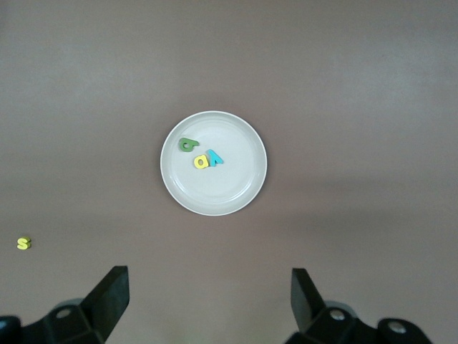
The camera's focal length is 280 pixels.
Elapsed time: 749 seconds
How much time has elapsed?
The elapsed time is 749 seconds.
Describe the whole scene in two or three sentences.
A round white plate sits on a plain greyish-brown surface with a few small colourful letter shapes on it, in green, yellow and blue. Another small yellow letter lies on the surface off to the left. Two black gripper parts reach in from the bottom of the view.
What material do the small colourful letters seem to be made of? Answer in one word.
Plastic
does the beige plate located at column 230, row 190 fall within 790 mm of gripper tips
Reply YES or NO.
YES
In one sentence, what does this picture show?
It shows a white plate holding small colourful letters on a plain surface, with one more letter off to the left and black gripper parts at the bottom.
